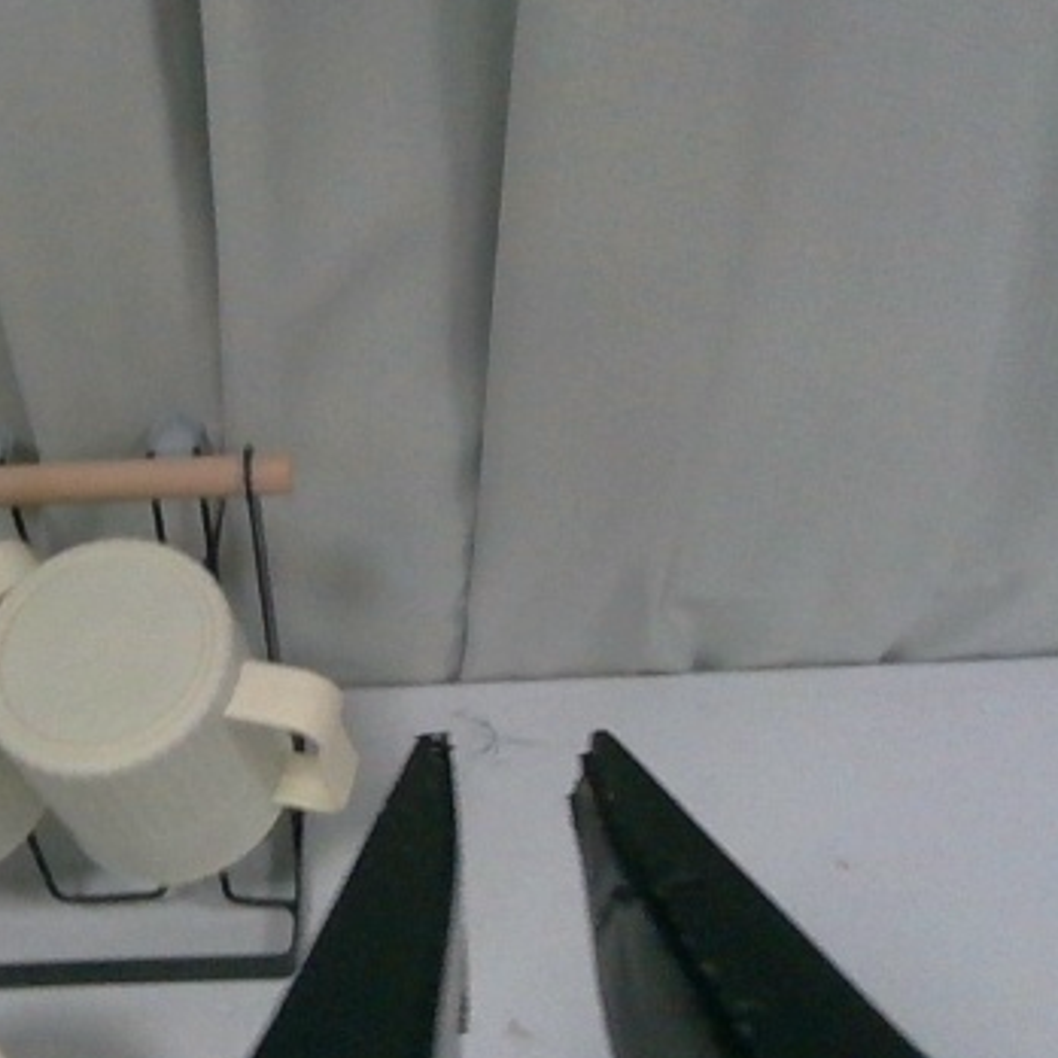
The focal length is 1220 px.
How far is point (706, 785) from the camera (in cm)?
50.4
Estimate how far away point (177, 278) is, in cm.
41.2
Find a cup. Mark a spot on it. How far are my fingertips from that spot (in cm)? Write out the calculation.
Where the fingertips would meet: at (461, 758), depth ≈ 10.0 cm
Cup: at (117, 682), depth ≈ 33.6 cm
Ahead = object depth - fingertip depth = 33.6 - 10.0 = 23.6 cm
Right of the fingertips ≈ -7.7 cm
Down from the fingertips ≈ 3.2 cm
Distance = √(ahead² + right² + down²) = √(23.6² + (-7.7)² + 3.2²) = 25.0 cm
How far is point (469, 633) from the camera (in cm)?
53.2
